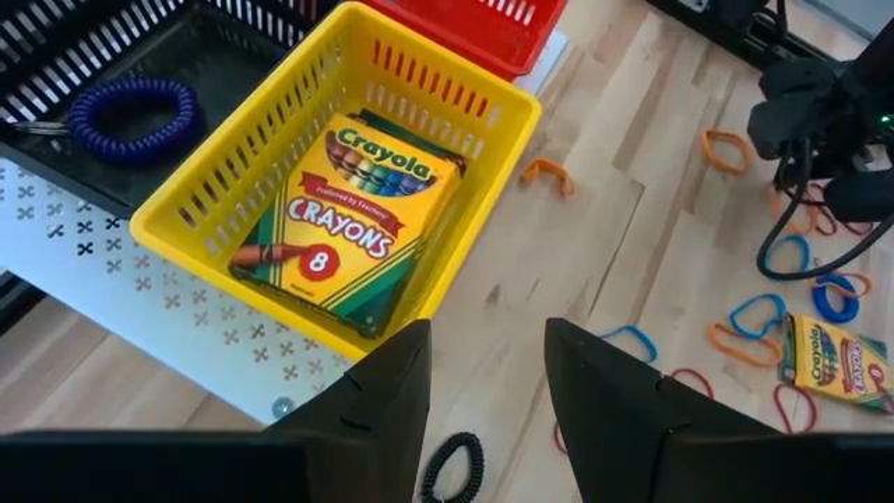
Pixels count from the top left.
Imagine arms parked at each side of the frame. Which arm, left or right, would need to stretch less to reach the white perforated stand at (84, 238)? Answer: left
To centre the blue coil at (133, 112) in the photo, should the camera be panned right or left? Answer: left
